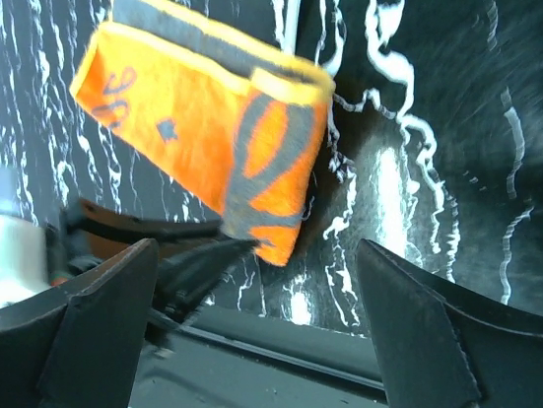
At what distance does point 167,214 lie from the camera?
0.383 meters

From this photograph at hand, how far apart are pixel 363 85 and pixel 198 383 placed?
323 mm

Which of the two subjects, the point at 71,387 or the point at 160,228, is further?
the point at 160,228

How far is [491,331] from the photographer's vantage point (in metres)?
0.065

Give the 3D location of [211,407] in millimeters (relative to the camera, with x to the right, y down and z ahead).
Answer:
(-60, 201, 380)

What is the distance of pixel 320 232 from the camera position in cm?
27.4

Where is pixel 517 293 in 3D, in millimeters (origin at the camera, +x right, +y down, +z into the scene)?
(129, 46, 204)

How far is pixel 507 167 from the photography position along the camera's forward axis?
0.198 m

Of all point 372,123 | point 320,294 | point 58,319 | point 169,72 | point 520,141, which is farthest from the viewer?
point 169,72

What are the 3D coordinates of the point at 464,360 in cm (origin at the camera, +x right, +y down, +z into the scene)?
(3.6, 2.9, 7.3)

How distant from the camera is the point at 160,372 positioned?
1.411 feet

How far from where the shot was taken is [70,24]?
0.448 m

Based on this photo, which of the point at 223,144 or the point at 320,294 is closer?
the point at 320,294

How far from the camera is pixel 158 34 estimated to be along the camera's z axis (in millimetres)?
344

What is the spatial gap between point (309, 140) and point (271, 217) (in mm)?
60

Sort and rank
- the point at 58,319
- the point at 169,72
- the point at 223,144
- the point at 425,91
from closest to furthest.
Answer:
the point at 58,319 < the point at 425,91 < the point at 223,144 < the point at 169,72

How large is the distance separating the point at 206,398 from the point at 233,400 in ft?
0.131

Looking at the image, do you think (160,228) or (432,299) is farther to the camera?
(160,228)

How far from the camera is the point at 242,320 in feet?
1.126

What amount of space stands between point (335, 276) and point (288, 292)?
0.046 m

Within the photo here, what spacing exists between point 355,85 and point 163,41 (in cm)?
19.2

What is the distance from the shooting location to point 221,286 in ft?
1.141

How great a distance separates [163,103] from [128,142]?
6.6 centimetres
